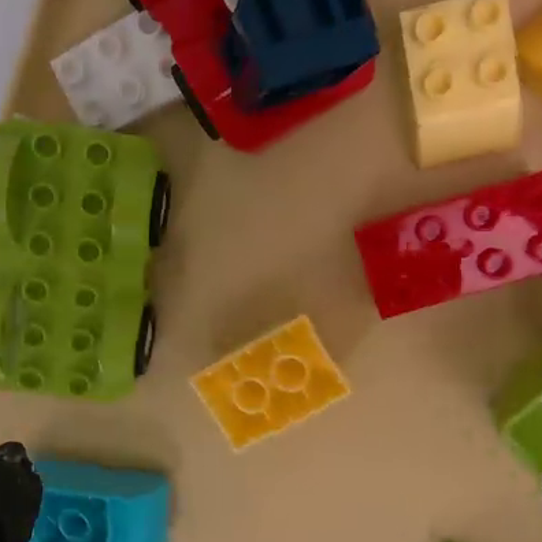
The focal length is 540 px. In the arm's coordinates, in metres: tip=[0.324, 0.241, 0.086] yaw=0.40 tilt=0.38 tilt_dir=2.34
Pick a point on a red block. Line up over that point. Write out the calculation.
Red block: at (492, 237)
Going straight down, the gripper lands at: (326, 352)
Offset right in the picture: about 0.054 m
Offset up in the picture: about 0.040 m
Picture right, in the arm's axes = (cos(yaw), sin(yaw)) = (cos(0.40), sin(0.40)) = (0.921, 0.389)
Picture up, in the arm's axes = (-sin(yaw), cos(yaw)) = (-0.389, 0.921)
Move = offset right * picture right + offset up * picture up = 0.054 * (0.921, 0.389) + 0.040 * (-0.389, 0.921) = (0.034, 0.058) m
New position = tip + move = (0.324, 0.241) + (0.034, 0.058) = (0.358, 0.299) m
Length of the move = sqrt(0.034^2 + 0.058^2) = 0.067 m
Lined up before the move (within 0.02 m)? 0.067 >= 0.02, so no
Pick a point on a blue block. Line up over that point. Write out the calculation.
Blue block: at (103, 518)
Going straight down, the gripper lands at: (326, 352)
Offset right in the picture: about -0.087 m
Offset up in the picture: about -0.069 m
Picture right, in the arm's axes = (cos(yaw), sin(yaw)) = (cos(0.40), sin(0.40)) = (0.921, 0.389)
Picture up, in the arm's axes = (-sin(yaw), cos(yaw)) = (-0.389, 0.921)
Move = offset right * picture right + offset up * picture up = -0.087 * (0.921, 0.389) + (-0.069) * (-0.389, 0.921) = (-0.053, -0.097) m
New position = tip + move = (0.324, 0.241) + (-0.053, -0.097) = (0.271, 0.144) m
Length of the move = sqrt((-0.053)^2 + (-0.097)^2) = 0.111 m
Lined up before the move (within 0.02 m)? 0.111 >= 0.02, so no
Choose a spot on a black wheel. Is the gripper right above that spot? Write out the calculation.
Black wheel: at (179, 77)
Going straight down, the gripper lands at: (326, 352)
Offset right in the picture: about -0.046 m
Offset up in the picture: about 0.092 m
Picture right, in the arm's axes = (cos(yaw), sin(yaw)) = (cos(0.40), sin(0.40)) = (0.921, 0.389)
Picture up, in the arm's axes = (-sin(yaw), cos(yaw)) = (-0.389, 0.921)
Move = offset right * picture right + offset up * picture up = -0.046 * (0.921, 0.389) + 0.092 * (-0.389, 0.921) = (-0.078, 0.067) m
New position = tip + move = (0.324, 0.241) + (-0.078, 0.067) = (0.246, 0.308) m
Length of the move = sqrt((-0.078)^2 + 0.067^2) = 0.103 m
Lined up (within 0.02 m)? 0.103 >= 0.02, so no
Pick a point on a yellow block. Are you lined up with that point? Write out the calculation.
Yellow block: at (264, 388)
Going straight down, the gripper lands at: (326, 352)
Offset right in the picture: about -0.022 m
Offset up in the picture: about -0.014 m
Picture right, in the arm's axes = (cos(yaw), sin(yaw)) = (cos(0.40), sin(0.40)) = (0.921, 0.389)
Picture up, in the arm's axes = (-sin(yaw), cos(yaw)) = (-0.389, 0.921)
Move = offset right * picture right + offset up * picture up = -0.022 * (0.921, 0.389) + (-0.014) * (-0.389, 0.921) = (-0.015, -0.021) m
New position = tip + move = (0.324, 0.241) + (-0.015, -0.021) = (0.309, 0.220) m
Length of the move = sqrt((-0.015)^2 + (-0.021)^2) = 0.026 m
Lined up (within 0.02 m)? 0.026 >= 0.02, so no
